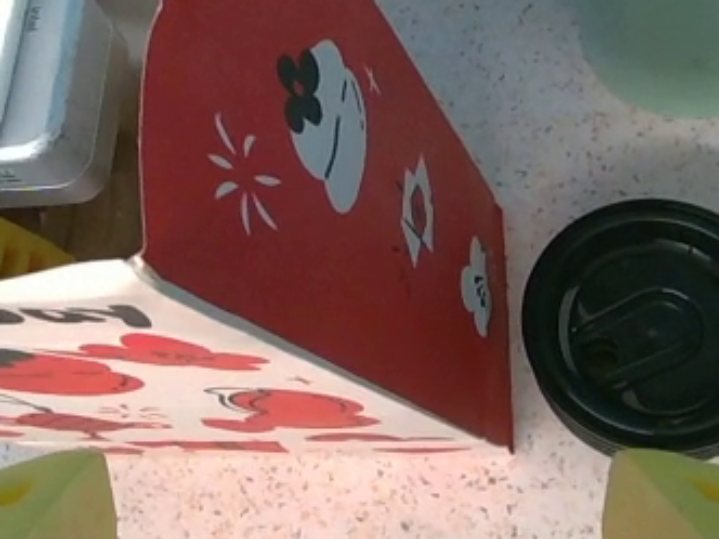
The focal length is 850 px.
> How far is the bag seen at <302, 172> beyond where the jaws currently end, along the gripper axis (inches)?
About 3.6 inches.
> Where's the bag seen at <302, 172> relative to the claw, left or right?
I'd say left.
